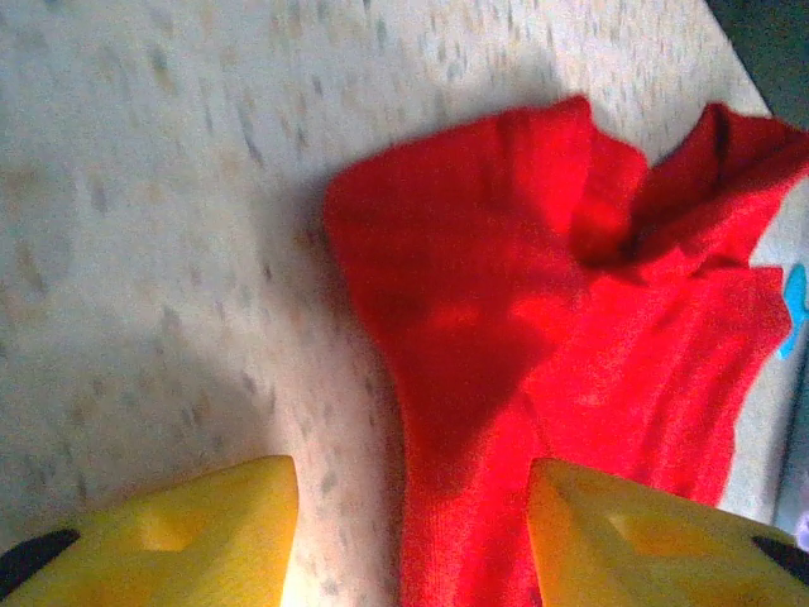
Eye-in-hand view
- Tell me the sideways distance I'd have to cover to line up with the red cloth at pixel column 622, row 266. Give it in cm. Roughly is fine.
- 7cm to the right
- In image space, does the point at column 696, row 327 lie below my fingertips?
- no
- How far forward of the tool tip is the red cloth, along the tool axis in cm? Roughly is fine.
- approximately 8cm
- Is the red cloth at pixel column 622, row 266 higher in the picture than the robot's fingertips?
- yes
